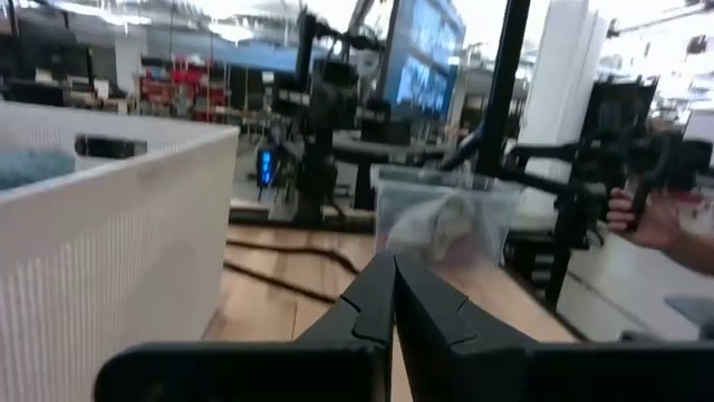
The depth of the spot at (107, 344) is 18.7cm.
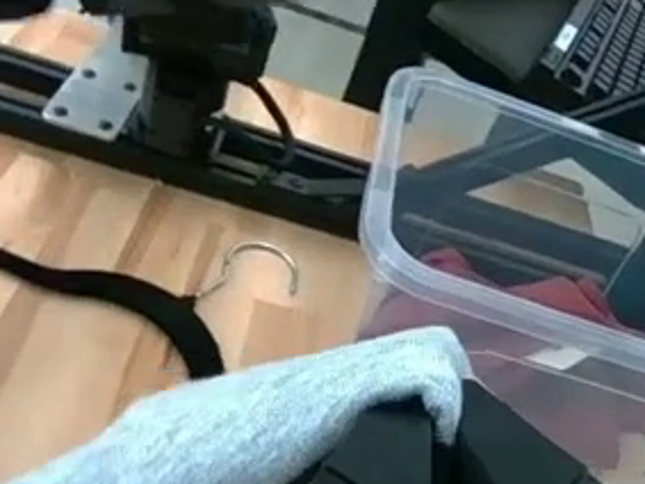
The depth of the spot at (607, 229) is 48.4cm.
